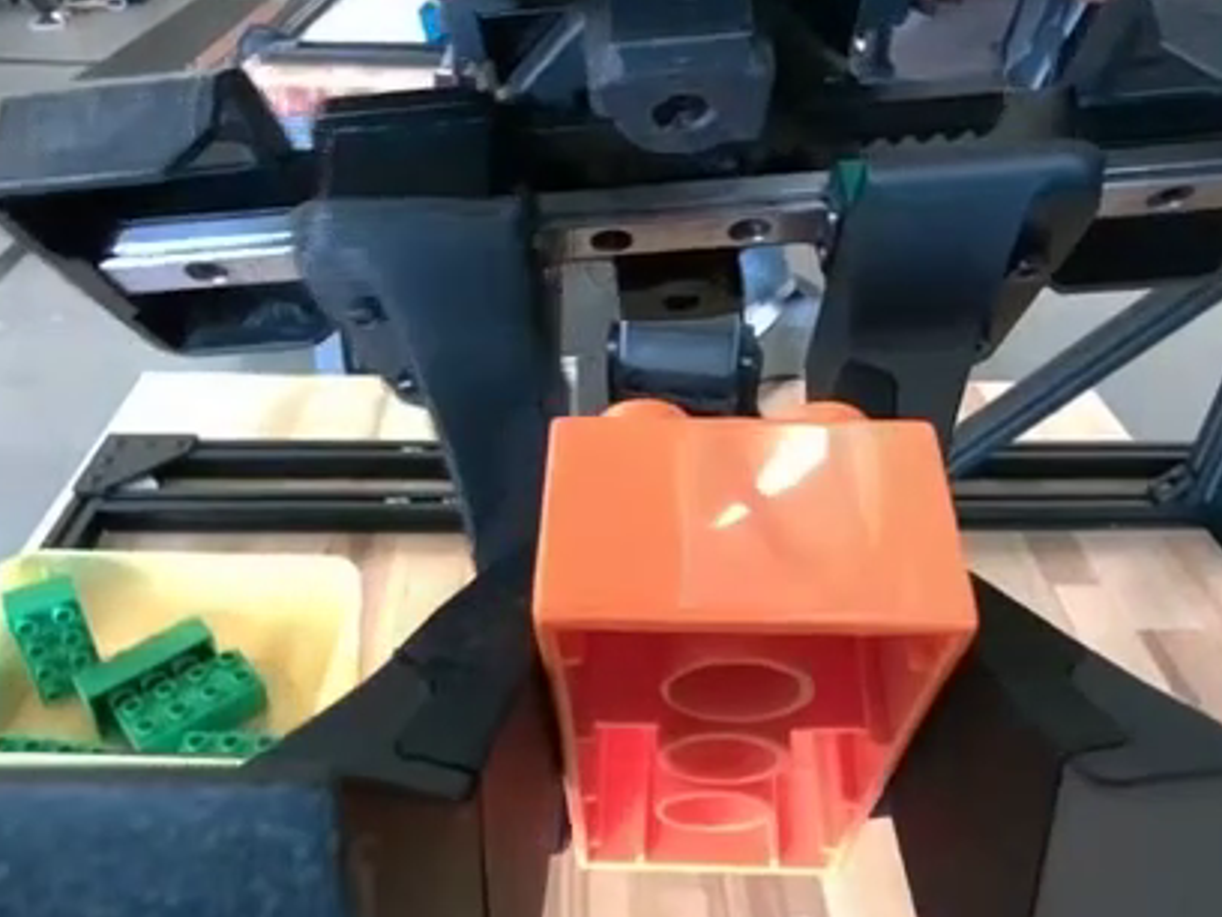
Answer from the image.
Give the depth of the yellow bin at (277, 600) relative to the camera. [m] It's 0.513 metres away.
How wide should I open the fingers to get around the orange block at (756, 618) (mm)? Maybe 33 millimetres.
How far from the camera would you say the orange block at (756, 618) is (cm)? The orange block at (756, 618) sits about 7.3 centimetres away.
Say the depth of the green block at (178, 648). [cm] Roughly 48.5 centimetres from the viewpoint.
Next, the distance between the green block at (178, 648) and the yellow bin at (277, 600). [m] The distance is about 0.052 metres.
